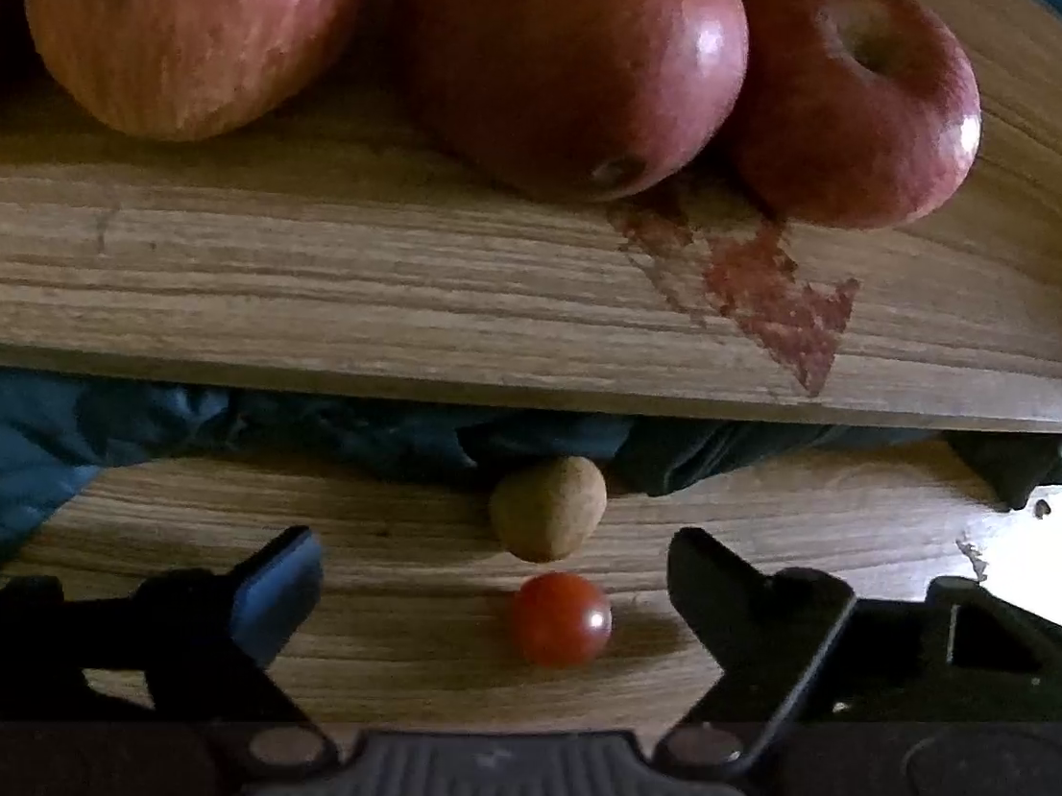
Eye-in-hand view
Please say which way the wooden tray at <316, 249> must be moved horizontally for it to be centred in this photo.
right
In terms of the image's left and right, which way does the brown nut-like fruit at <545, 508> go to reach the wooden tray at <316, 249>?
left
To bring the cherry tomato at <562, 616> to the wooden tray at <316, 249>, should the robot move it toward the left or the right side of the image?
left
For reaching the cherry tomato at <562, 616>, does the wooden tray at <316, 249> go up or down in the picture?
down
